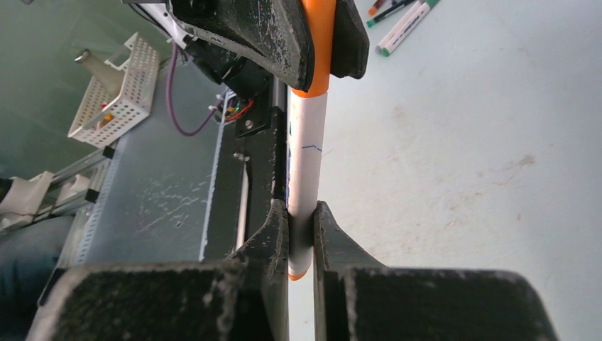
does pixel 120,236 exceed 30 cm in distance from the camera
Yes.
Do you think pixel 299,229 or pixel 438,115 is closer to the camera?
pixel 299,229
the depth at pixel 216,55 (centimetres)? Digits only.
45.1
